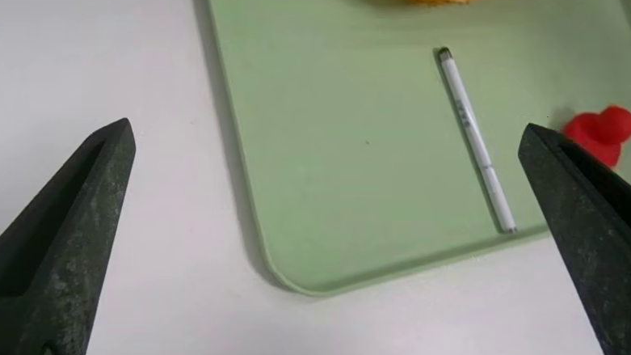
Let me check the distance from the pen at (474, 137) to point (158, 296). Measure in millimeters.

234 mm

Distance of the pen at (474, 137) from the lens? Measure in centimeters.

37.0 cm

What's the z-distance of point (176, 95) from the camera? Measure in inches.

12.2 in

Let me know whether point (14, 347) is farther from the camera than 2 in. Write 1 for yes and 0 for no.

1

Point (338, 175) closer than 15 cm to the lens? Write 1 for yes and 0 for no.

0

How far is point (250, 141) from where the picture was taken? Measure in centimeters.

31.8 cm

